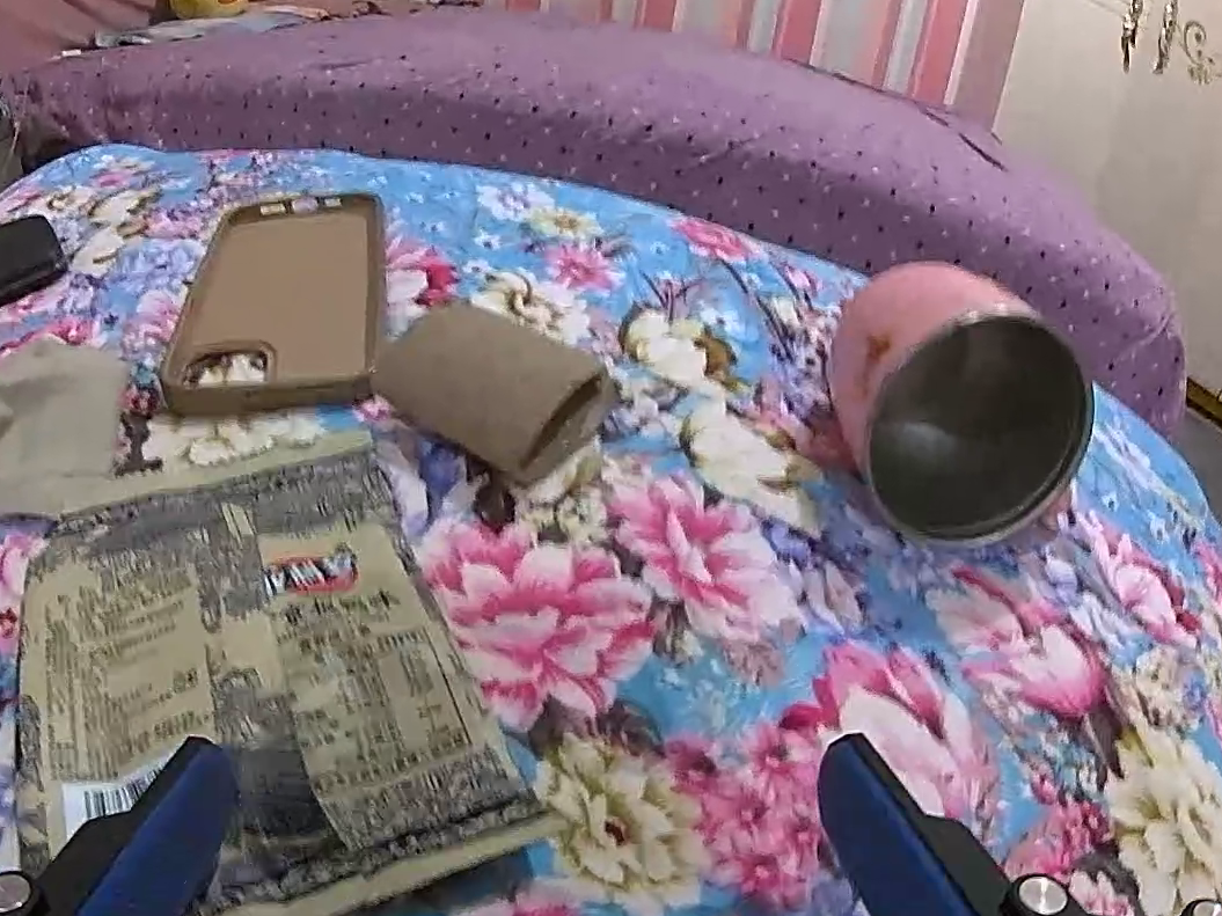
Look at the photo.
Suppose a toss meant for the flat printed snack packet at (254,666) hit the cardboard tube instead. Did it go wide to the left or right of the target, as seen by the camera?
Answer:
right
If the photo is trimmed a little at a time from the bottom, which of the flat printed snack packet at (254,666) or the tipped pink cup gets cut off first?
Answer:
the flat printed snack packet
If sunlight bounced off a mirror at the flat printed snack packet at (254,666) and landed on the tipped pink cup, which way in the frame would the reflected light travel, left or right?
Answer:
right
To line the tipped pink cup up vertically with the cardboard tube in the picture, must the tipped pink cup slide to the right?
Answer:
no
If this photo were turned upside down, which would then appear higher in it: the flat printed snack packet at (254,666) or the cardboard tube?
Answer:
the flat printed snack packet
